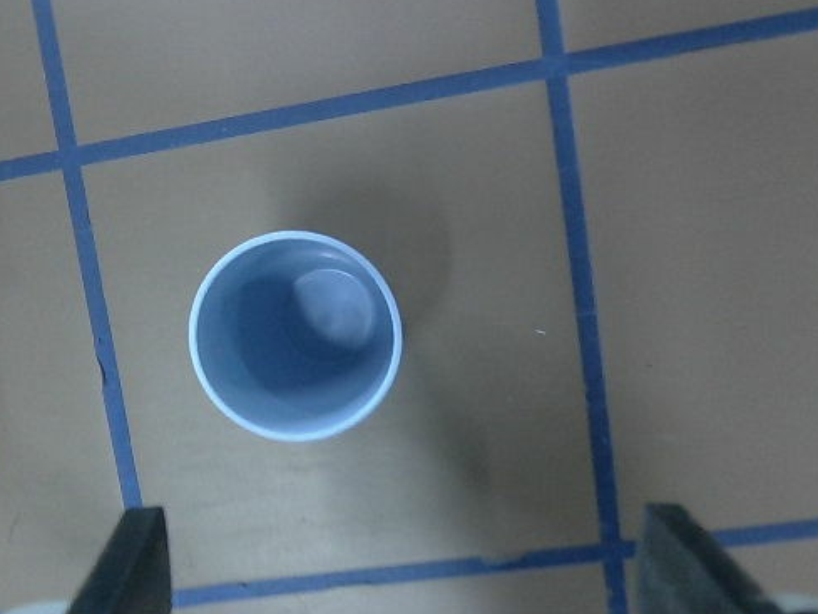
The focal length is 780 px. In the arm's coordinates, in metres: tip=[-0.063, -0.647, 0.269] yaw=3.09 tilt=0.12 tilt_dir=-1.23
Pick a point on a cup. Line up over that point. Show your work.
Cup: pixel (295, 322)
Where the gripper would land: (400, 368)
Gap right in the picture ~ -0.051 m
Gap up in the picture ~ 0.023 m
Picture right, in the arm's axes = (cos(yaw), sin(yaw)) = (cos(3.09), sin(3.09)) = (-0.999, 0.052)
Picture up, in the arm's axes = (-sin(yaw), cos(yaw)) = (-0.052, -0.999)
Move = gap right * picture right + gap up * picture up = -0.051 * (-0.999, 0.052) + 0.023 * (-0.052, -0.999) = (0.050, -0.026) m
New position = tip + move = (-0.063, -0.647) + (0.050, -0.026) = (-0.013, -0.673) m
Distance to move = sqrt(0.050**2 + (-0.026)**2) = 0.056 m
Lined up to begin with (within 0.02 m)? 0.056 >= 0.02, so no
